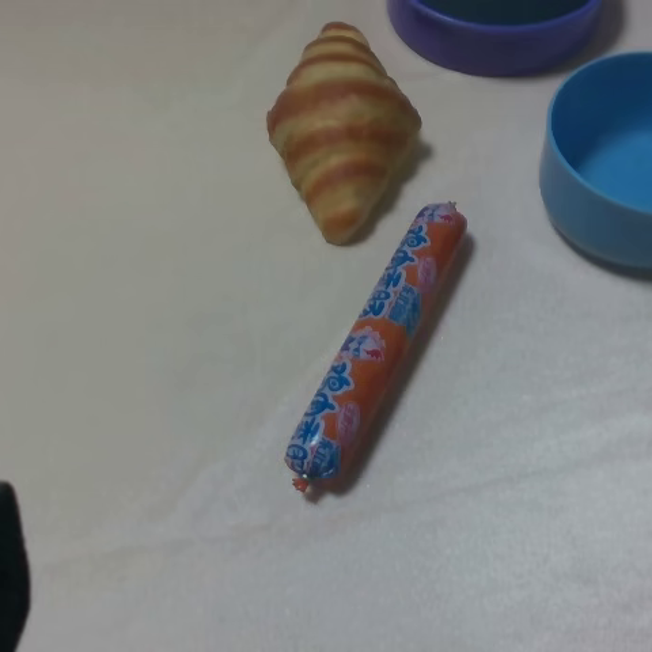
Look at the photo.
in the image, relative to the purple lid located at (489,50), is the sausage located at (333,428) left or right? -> left
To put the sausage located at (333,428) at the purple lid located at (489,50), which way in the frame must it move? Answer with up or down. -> up
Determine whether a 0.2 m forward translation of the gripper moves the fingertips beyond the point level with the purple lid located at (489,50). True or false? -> false
